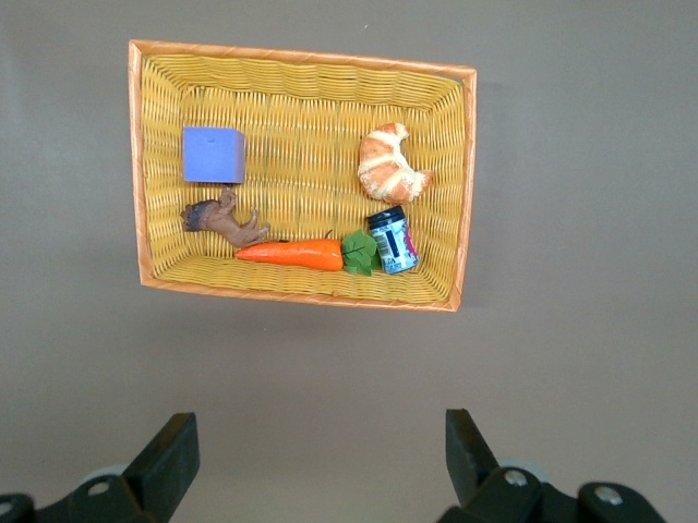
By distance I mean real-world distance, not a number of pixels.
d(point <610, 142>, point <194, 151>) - 52.2 centimetres
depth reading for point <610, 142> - 54.4 centimetres
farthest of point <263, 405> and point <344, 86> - Point <263, 405>
